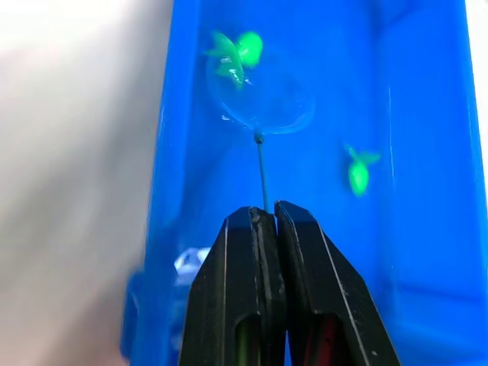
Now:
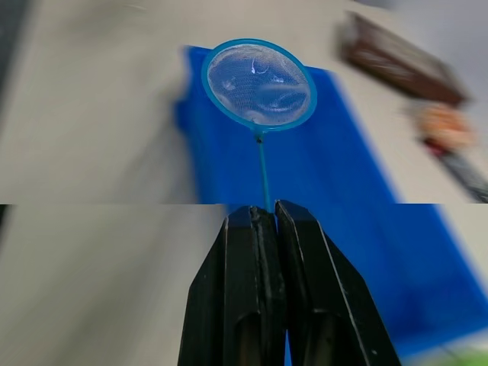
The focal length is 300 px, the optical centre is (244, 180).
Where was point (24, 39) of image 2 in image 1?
out of view
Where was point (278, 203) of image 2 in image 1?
on the gripper
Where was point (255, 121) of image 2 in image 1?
moved
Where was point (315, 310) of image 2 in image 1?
on the gripper
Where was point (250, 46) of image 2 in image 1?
out of view
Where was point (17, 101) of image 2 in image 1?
out of view
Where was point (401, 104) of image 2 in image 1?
out of view
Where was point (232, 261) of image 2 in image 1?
on the gripper
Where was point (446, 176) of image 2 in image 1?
out of view
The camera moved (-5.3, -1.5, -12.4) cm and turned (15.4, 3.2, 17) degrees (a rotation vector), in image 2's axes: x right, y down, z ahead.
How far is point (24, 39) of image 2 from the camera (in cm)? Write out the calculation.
Same point in image 1: out of view, so can't triangulate
Depth ≈ 30.4 cm
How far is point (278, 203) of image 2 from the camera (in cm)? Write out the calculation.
Same point in image 1: it moves with the camera, so can't triangulate
Depth ≈ 8.8 cm
